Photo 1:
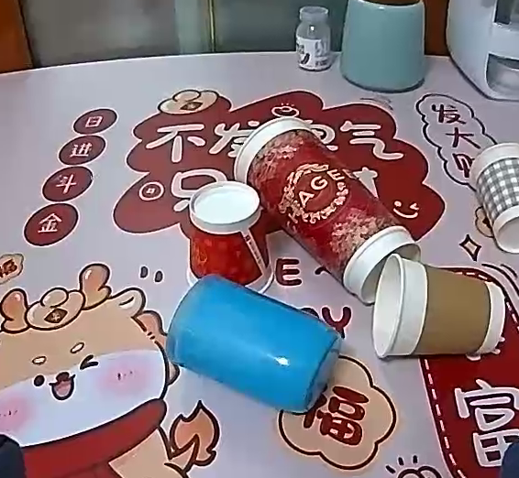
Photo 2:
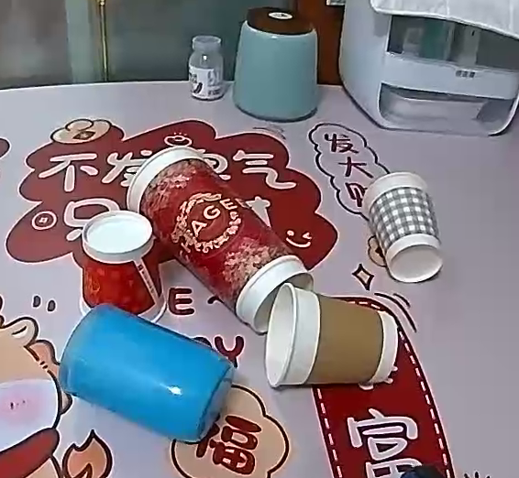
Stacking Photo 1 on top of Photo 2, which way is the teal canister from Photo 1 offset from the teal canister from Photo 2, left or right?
Right.
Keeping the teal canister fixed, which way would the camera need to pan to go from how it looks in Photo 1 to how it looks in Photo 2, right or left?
Right.
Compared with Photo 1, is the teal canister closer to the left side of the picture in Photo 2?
Yes.
